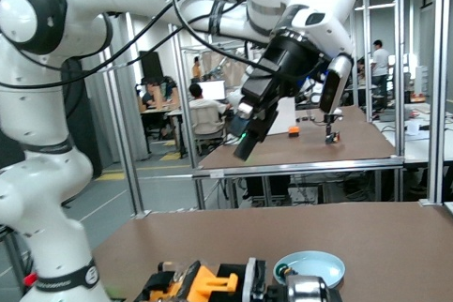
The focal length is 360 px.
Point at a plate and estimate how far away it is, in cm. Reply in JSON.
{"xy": [322, 264], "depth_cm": 97.6}
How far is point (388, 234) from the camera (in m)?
1.127
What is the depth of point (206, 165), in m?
2.145
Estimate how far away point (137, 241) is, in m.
1.246
